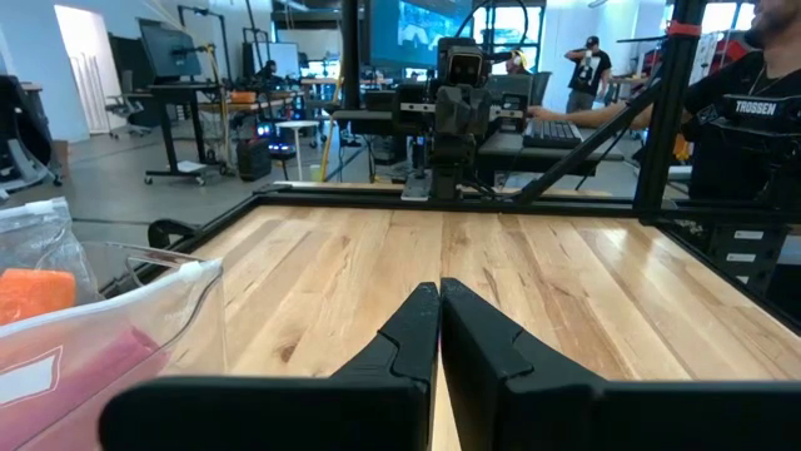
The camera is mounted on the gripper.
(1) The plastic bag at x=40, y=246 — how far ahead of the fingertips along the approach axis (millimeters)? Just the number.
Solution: 194
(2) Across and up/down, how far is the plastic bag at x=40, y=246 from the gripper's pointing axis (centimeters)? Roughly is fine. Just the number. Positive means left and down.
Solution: [30, 6]
